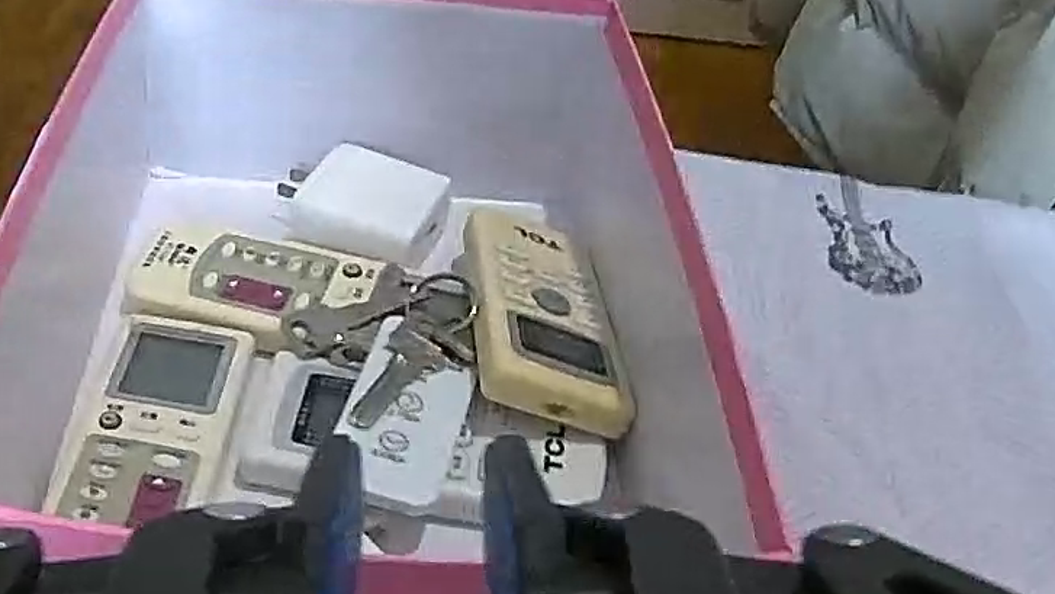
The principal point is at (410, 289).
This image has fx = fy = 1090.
### Tell me the x, y and z of the white charger as seen from the camera, in centimetres, with x right, y forward, z up.
(-1.2, 45.5, 0.1)

